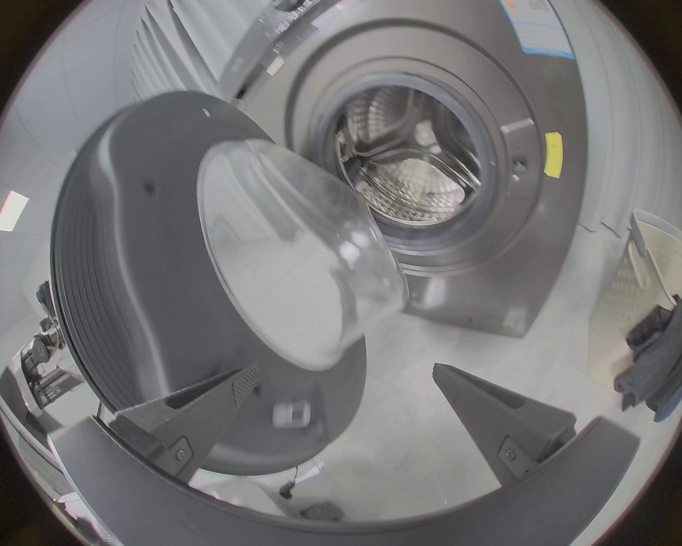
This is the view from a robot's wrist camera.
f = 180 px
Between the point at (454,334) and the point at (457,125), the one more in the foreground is the point at (457,125).
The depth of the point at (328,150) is 320 mm.
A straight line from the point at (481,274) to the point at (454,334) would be 263 mm long.
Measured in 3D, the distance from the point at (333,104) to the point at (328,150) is 98 mm.
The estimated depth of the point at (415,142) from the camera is 440 mm.
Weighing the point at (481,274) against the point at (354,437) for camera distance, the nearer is the point at (481,274).
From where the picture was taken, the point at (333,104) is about 225 mm away.
